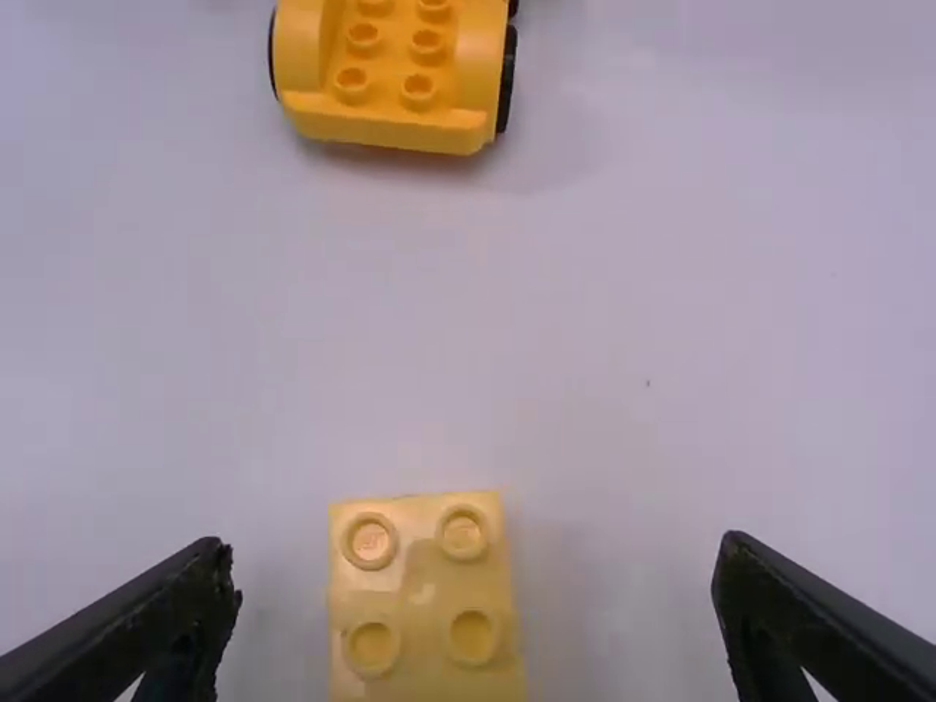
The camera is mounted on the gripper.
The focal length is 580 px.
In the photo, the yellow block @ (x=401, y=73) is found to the left of the gripper.
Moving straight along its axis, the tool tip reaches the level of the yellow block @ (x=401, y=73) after 87 millimetres.
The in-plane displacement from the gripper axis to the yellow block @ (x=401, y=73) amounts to 18 millimetres to the left and 74 millimetres up.
